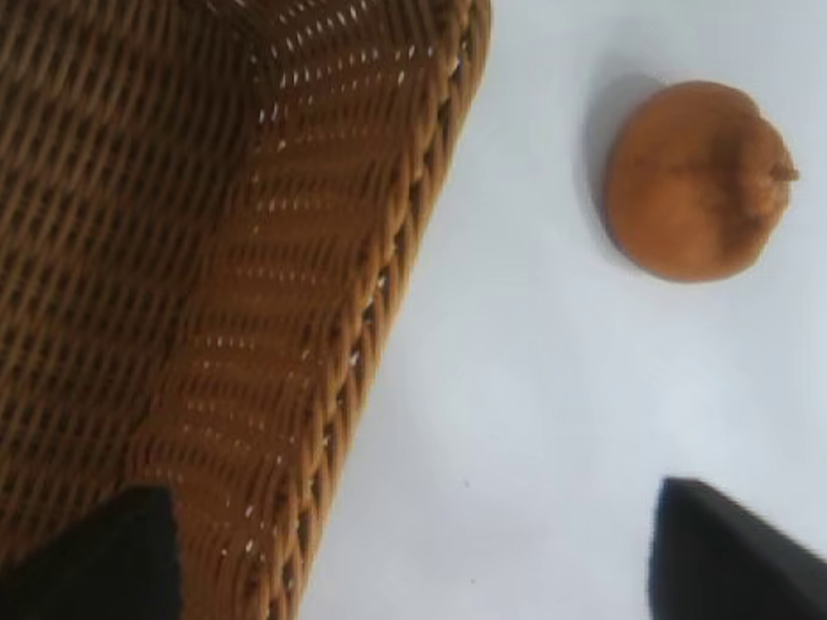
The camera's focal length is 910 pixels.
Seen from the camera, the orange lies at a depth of 15.1 in.
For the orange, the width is 3.2 in.
